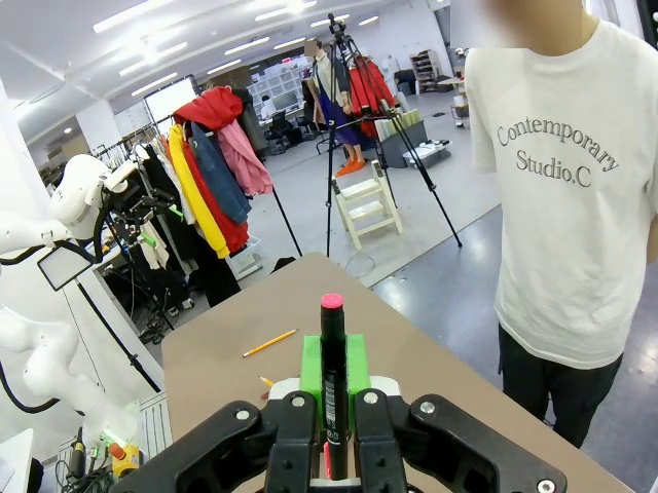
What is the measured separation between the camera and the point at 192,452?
86mm

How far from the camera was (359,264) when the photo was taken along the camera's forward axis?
115.06 inches

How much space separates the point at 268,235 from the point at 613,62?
3.745m

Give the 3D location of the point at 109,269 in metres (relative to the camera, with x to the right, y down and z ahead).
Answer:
(-2.257, 0.125, 3.374)

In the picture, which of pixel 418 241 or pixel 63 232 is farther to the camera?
pixel 418 241

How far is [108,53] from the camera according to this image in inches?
135.37

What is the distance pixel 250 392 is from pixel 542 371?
703mm

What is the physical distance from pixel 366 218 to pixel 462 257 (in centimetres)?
113.4

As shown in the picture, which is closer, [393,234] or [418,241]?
[418,241]

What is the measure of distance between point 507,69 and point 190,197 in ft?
5.886

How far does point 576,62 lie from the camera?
1.165 feet

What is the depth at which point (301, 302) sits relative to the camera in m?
1.025

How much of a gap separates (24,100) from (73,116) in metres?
2.130

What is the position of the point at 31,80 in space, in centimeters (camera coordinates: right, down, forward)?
(-317.1, -187.8, 271.1)

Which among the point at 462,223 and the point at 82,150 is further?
the point at 82,150

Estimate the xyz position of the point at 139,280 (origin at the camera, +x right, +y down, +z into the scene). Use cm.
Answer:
(-185.0, 22.8, 330.5)

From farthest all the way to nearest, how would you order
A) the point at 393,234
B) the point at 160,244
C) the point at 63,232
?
1. the point at 393,234
2. the point at 160,244
3. the point at 63,232

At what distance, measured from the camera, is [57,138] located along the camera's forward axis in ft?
16.001

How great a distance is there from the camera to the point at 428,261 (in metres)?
2.651

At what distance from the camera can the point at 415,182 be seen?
3893 mm

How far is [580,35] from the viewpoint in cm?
33.4

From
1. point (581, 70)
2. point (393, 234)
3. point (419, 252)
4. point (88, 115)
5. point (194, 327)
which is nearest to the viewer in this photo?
point (581, 70)

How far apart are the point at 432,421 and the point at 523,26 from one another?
18.24 inches
